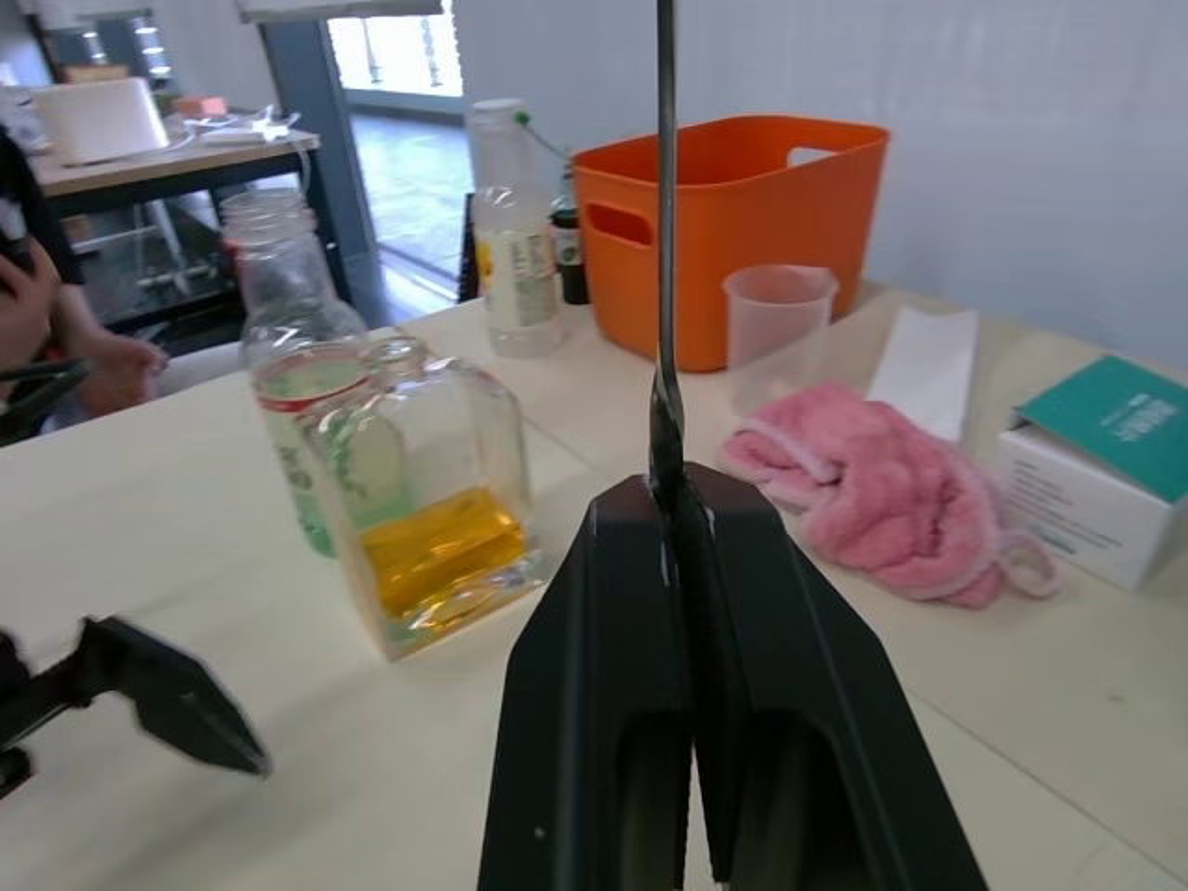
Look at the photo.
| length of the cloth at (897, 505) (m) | 0.18 |
